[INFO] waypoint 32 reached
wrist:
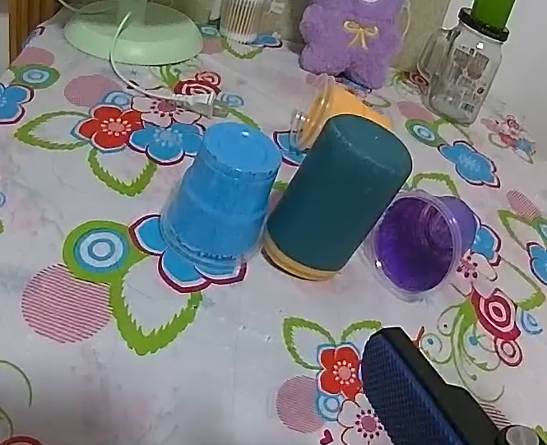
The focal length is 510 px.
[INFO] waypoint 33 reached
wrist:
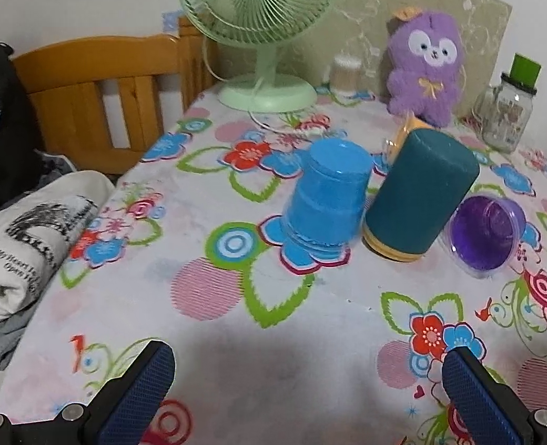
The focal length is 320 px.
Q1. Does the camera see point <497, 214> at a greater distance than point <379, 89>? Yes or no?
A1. No.

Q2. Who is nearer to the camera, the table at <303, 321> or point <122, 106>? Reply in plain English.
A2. Of point <122, 106> and the table at <303, 321>, the one nearer the lens is the table at <303, 321>.

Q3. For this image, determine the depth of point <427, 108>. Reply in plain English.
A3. From the viewpoint of this photo, point <427, 108> is 19.6 inches away.

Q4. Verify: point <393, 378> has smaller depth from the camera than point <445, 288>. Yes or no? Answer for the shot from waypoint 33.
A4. Yes.

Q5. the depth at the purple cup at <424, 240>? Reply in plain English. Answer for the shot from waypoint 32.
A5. The purple cup at <424, 240> appears at a camera distance of 15.4 inches.

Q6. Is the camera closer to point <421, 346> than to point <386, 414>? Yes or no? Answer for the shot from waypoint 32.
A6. No.

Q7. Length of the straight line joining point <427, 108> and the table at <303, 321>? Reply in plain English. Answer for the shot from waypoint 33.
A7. In the real scene, point <427, 108> and the table at <303, 321> are separated by 17.9 inches, point to point.

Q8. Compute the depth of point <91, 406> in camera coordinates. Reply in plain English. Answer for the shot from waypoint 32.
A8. The z-distance from the camera to point <91, 406> is 9.7 inches.

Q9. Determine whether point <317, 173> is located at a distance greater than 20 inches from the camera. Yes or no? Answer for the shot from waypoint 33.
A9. No.

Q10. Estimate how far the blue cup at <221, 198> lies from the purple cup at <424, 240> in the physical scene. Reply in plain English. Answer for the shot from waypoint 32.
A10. Taking depth into account, the purple cup at <424, 240> and the blue cup at <221, 198> are 6.9 inches apart.

